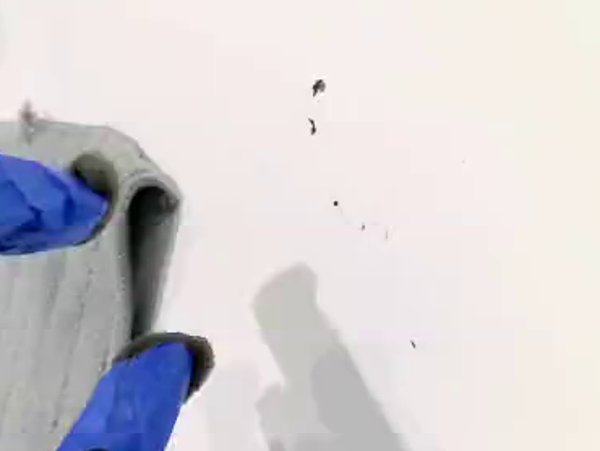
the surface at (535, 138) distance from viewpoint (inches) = 4.9
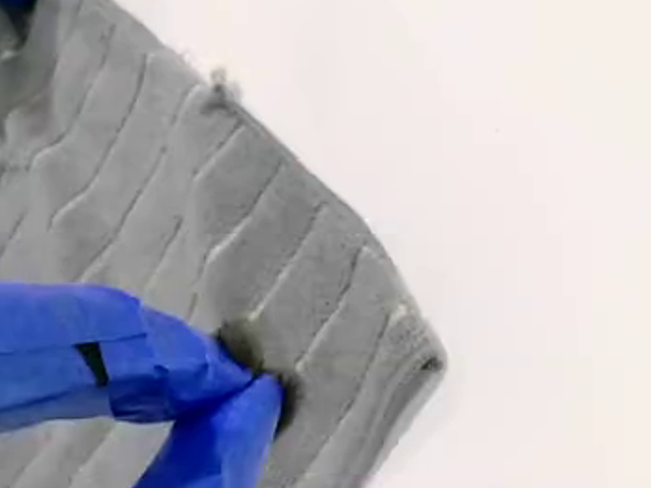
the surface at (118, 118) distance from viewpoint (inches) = 12.6
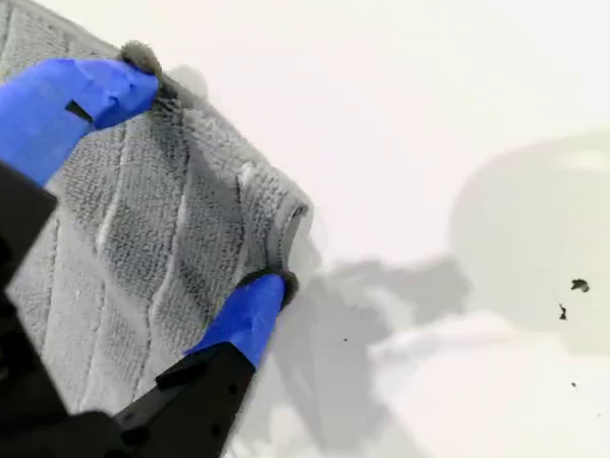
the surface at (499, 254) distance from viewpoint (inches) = 4.6
